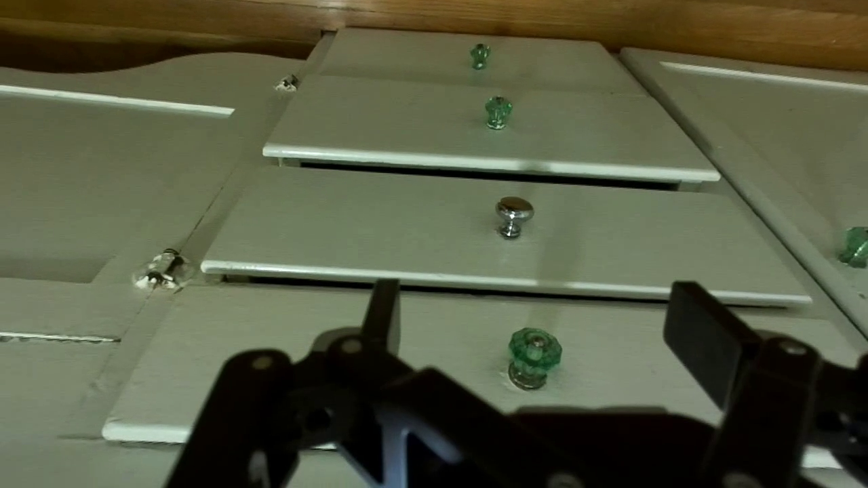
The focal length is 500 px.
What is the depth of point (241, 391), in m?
0.10
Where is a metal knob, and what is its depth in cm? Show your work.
Pixel: (513, 207)
Edge pixels: (499, 232), (522, 199)
Span in the image = sqrt((522 - 499)^2 + (232 - 199)^2) = 40 px
Real span ≈ 3.3 cm
Distance = focal length * real span / span in the image = 500 * 3.3 / 40 = 41.2 cm
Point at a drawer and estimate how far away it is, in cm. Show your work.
Pixel: (323, 224)
Edge pixels: (226, 218), (772, 251)
Span in the image = sqrt((772 - 226)^2 + (251 - 218)^2) = 547 px
Real span ≈ 44.3 cm
Distance = focal length * real span / span in the image = 500 * 44.3 / 547 = 40.5 cm
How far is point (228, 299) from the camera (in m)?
0.33
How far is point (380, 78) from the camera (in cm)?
63.8
